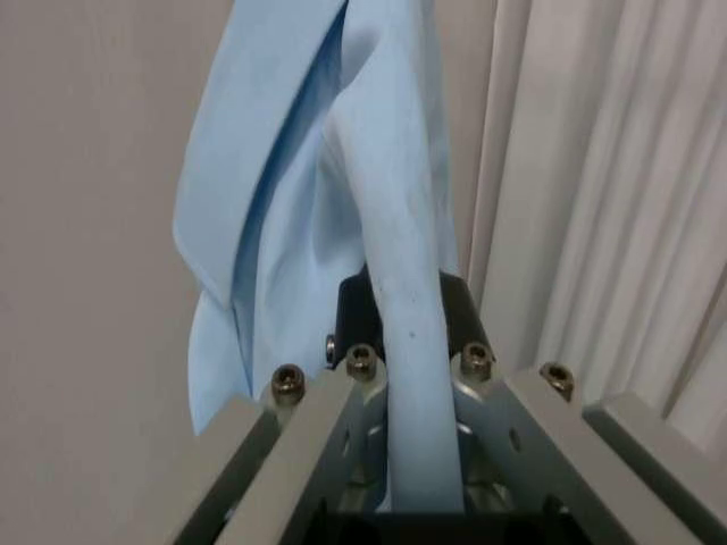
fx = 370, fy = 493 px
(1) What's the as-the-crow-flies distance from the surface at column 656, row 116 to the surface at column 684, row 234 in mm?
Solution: about 108mm
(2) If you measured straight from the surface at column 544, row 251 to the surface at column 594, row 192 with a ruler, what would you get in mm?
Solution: about 98mm
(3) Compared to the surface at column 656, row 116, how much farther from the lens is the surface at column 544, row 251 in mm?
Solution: about 141mm
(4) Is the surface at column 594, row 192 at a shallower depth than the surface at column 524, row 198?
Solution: yes
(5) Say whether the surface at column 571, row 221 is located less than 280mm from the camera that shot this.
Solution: no
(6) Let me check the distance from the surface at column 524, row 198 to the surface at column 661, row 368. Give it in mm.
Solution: about 244mm
